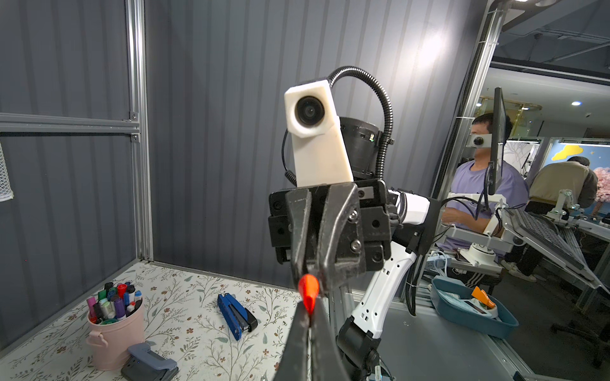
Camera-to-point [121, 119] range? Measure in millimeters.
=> 674mm or so.
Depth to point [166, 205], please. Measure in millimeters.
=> It's roughly 798mm from the lens.
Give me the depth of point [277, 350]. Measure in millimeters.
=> Looks like 556mm.
